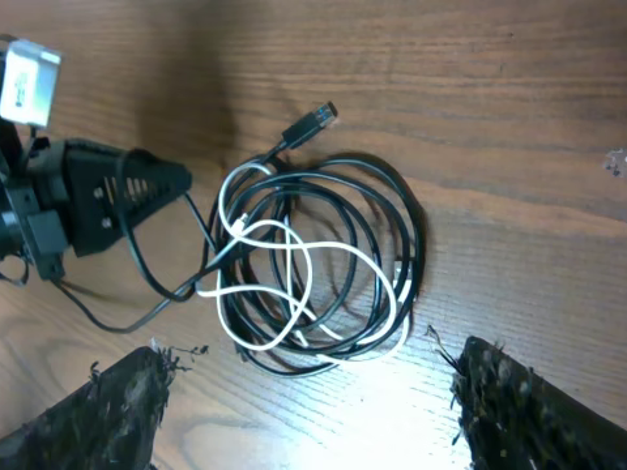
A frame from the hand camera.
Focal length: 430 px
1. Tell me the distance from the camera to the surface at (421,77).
approx. 27.2 cm
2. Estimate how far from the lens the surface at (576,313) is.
approx. 23.4 cm
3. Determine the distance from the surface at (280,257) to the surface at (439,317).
approx. 12.1 cm
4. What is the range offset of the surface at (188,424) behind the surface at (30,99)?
approx. 13.6 cm
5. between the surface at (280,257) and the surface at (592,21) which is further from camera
the surface at (280,257)
